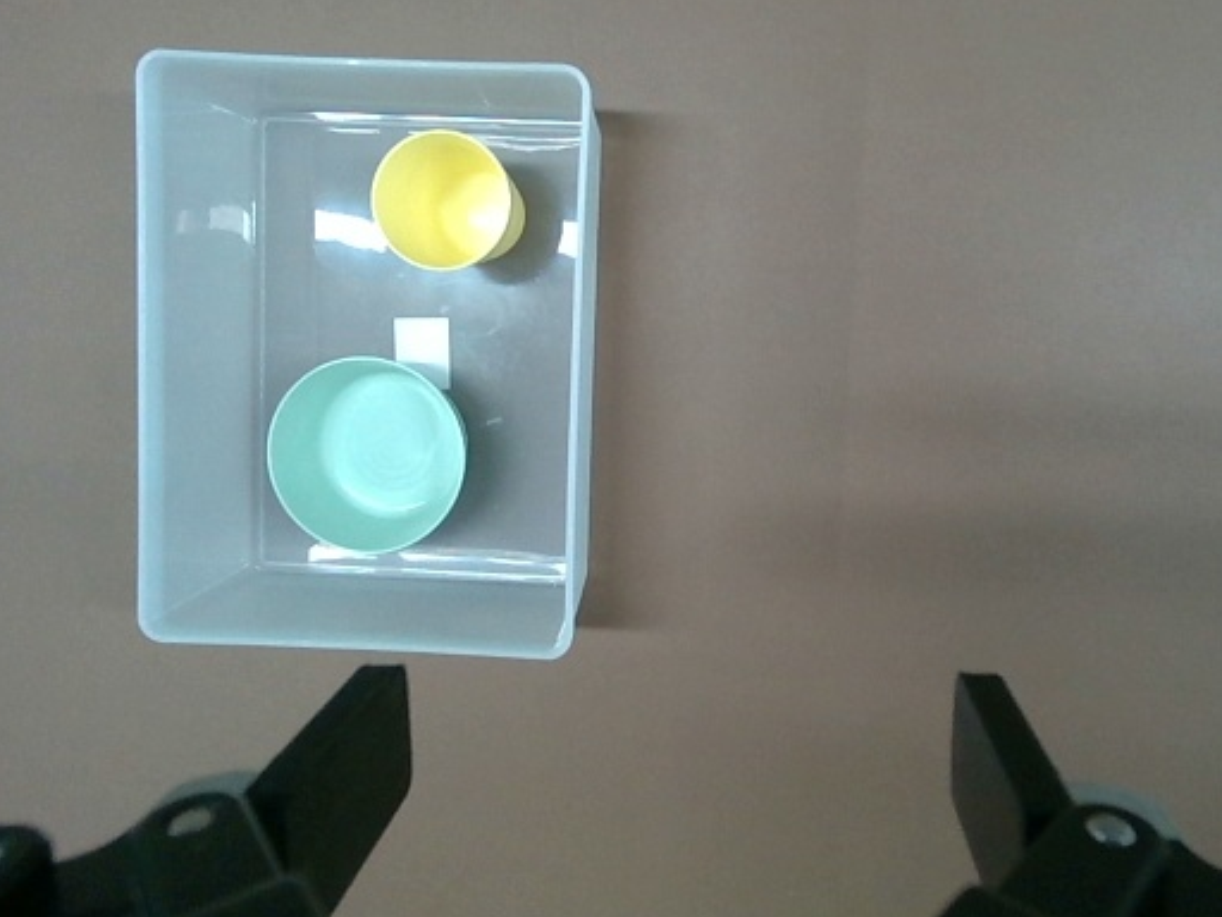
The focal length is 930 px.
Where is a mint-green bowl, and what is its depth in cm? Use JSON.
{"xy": [366, 440], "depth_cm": 59.8}
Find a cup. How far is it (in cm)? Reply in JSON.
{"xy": [445, 201], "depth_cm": 58.3}
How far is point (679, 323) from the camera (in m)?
0.594
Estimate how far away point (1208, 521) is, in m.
0.601
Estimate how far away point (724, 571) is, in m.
0.604
